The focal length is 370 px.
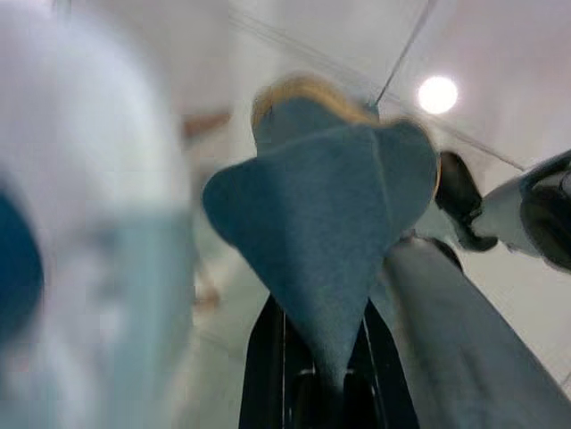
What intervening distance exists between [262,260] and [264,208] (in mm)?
12

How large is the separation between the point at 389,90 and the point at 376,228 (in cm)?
58.3

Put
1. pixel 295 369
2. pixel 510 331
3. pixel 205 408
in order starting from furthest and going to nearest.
pixel 205 408 → pixel 510 331 → pixel 295 369

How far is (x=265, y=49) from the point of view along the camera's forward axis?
625 mm

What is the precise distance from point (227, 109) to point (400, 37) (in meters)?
0.317

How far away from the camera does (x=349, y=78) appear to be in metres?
0.622

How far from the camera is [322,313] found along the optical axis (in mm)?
71

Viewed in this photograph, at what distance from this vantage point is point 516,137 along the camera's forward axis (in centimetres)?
63.2

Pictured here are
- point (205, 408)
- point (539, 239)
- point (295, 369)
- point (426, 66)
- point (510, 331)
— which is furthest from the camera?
point (205, 408)

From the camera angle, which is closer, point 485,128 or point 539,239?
point 539,239

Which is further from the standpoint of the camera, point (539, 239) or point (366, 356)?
point (539, 239)

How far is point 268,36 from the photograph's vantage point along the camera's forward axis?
0.620 m

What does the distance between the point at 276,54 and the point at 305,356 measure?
63.0 cm

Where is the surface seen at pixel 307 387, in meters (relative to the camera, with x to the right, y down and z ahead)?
(0.003, 0.032, 0.067)

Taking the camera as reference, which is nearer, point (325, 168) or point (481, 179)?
point (325, 168)

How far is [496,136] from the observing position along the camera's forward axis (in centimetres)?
63.2

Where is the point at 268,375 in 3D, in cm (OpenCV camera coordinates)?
(-0.4, 3.0, 6.7)

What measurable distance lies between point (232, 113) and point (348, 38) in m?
0.235

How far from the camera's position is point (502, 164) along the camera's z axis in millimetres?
624

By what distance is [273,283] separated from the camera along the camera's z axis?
75 mm

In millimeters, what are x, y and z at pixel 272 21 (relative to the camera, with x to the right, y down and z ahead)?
(-27, -324, 615)

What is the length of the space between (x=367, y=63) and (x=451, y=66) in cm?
14.2

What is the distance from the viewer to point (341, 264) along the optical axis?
7.4cm
